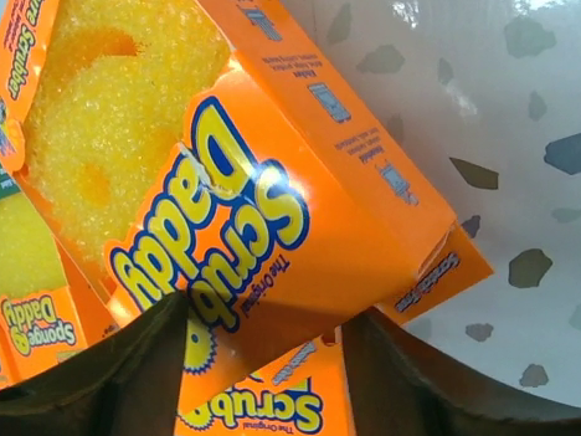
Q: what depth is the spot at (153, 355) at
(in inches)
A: Depth: 3.6 in.
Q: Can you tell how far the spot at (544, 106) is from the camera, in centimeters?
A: Depth: 15.8 cm.
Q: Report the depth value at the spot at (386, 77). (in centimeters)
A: Somewhere near 18.1 cm.
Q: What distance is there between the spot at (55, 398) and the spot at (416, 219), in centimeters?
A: About 8.1 cm, straight-line.
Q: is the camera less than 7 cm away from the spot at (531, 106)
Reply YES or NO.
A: NO
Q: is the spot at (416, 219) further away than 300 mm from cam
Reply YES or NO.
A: NO
